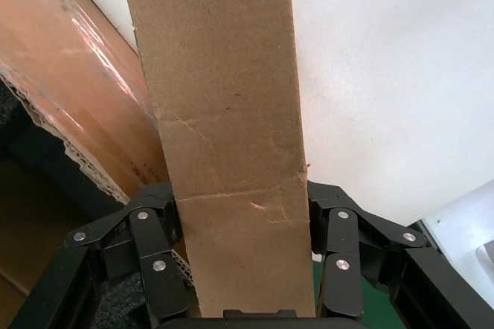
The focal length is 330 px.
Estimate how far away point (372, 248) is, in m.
0.11
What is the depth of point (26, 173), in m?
0.47
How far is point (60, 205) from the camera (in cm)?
48.9
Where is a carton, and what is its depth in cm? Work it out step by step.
Location: (226, 95)
Edges: (164, 154), (303, 142)
Span in the image = √((303 − 164)² + (154 − 142)²) = 140 px
True span ≈ 5.3 cm
Distance = focal length × true span ÷ span in the image = 330 × 5.3 ÷ 140 = 12.5 cm
